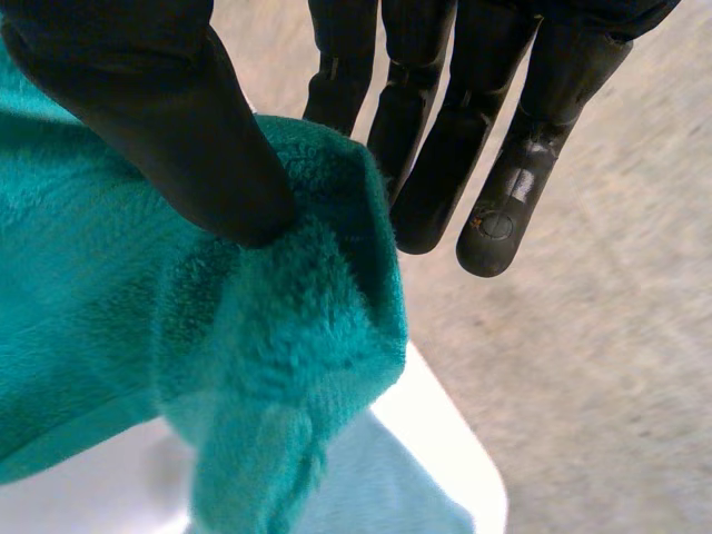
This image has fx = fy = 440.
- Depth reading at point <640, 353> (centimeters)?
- 55.9 centimeters
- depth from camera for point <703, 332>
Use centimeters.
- 52.6 centimeters
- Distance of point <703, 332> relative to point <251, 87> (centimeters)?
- 72.7 centimeters
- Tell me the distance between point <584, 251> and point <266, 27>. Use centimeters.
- 58.0 centimeters
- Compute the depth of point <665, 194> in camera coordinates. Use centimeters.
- 51.5 centimeters
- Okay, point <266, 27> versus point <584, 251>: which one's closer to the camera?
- point <584, 251>
